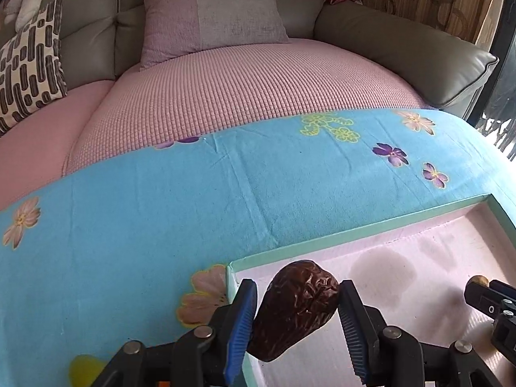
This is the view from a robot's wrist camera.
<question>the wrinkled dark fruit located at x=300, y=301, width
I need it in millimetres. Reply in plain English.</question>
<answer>Roughly 29 mm.</answer>
